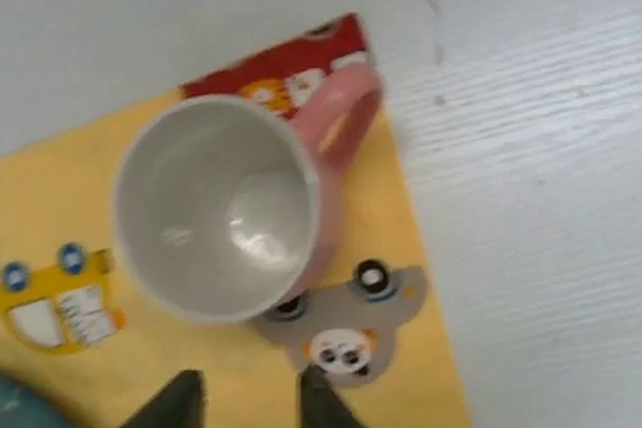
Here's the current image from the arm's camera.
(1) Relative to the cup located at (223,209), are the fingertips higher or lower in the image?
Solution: lower
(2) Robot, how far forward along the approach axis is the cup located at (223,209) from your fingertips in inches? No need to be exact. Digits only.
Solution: 6
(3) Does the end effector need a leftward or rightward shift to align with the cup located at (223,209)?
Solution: left
